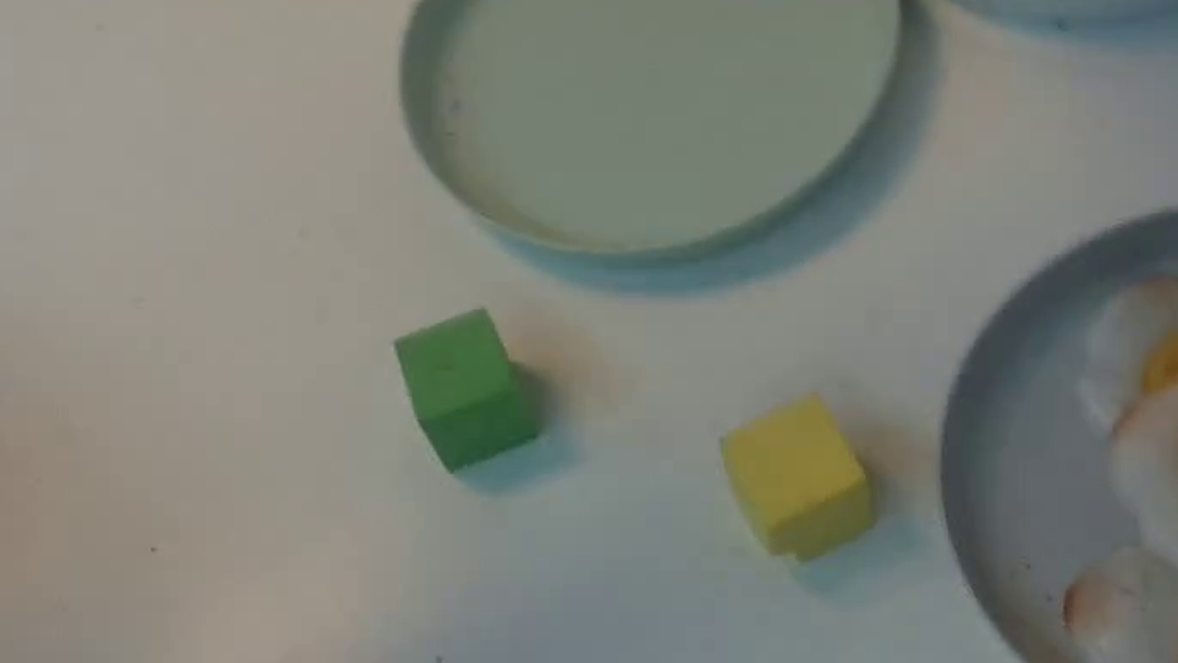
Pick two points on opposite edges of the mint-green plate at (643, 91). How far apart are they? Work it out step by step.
Physical span: about 17.7 cm
Edges: (409, 32), (846, 153)
Span in the image = sqrt((846 - 409)^2 + (153 - 32)^2) = 453 px
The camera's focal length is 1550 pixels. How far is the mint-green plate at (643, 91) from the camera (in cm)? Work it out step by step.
Distance = focal length * physical span / span in the image = 1550 * 17.7 / 453 = 60.6 cm
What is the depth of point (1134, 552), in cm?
47.1
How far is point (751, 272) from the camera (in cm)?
54.7
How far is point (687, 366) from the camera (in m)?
0.536
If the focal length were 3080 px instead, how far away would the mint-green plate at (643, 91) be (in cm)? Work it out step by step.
Distance = focal length * physical span / span in the image = 3080 * 17.7 / 453 = 120.3 cm
